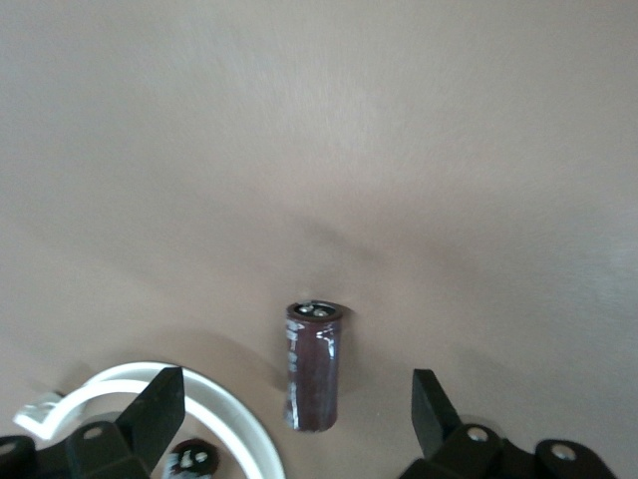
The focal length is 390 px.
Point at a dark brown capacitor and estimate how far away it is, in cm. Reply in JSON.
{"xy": [316, 364], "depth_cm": 19.2}
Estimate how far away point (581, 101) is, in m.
0.17
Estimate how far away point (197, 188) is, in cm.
21.2
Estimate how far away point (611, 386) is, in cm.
18.7
